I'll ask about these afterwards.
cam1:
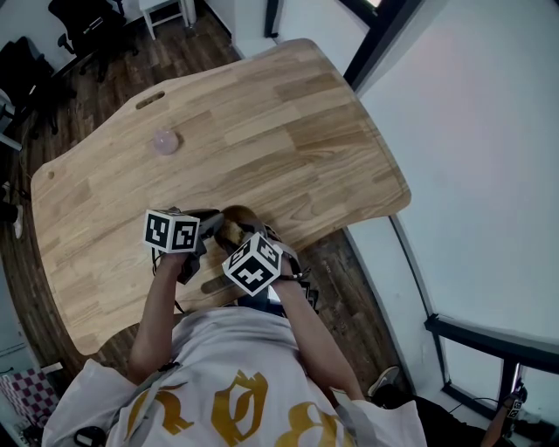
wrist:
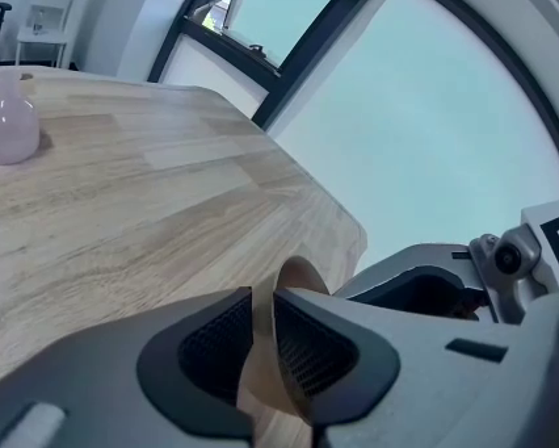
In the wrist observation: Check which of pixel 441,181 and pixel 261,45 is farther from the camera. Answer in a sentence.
Pixel 261,45 is more distant.
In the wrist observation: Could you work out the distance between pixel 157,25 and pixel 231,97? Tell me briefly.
0.722m
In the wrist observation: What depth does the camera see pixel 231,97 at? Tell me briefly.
Close to 0.961m.
